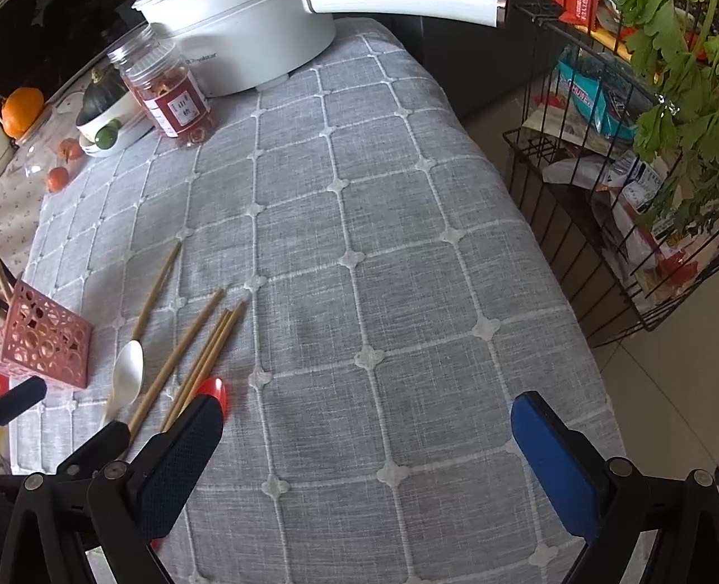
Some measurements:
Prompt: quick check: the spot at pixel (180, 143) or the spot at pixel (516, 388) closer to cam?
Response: spot at pixel (516, 388)

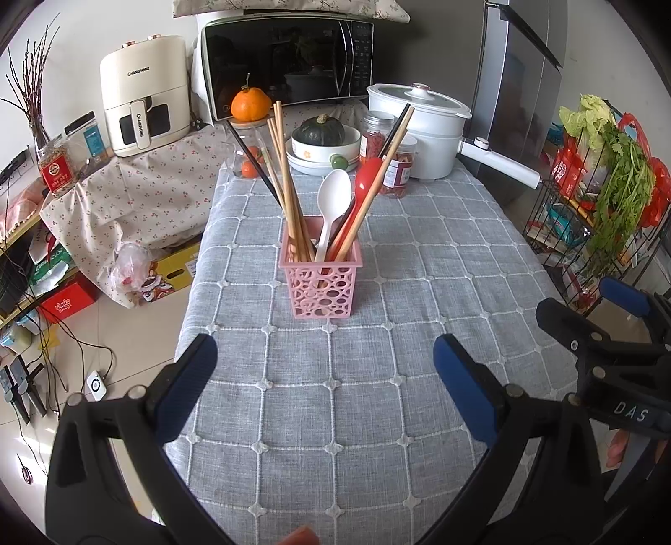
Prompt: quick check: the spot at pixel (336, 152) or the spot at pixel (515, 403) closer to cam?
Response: spot at pixel (515, 403)

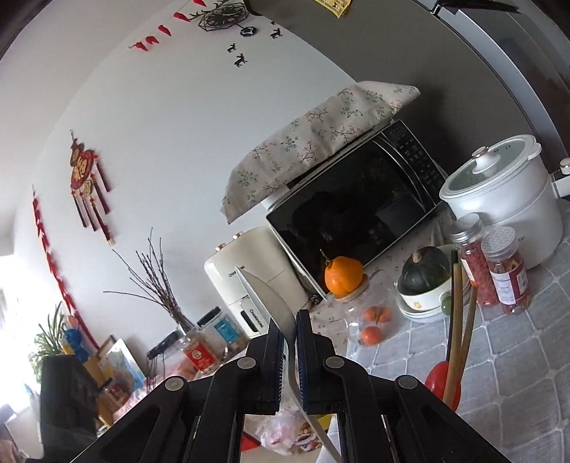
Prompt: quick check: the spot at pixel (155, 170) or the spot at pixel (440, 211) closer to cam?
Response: spot at pixel (440, 211)

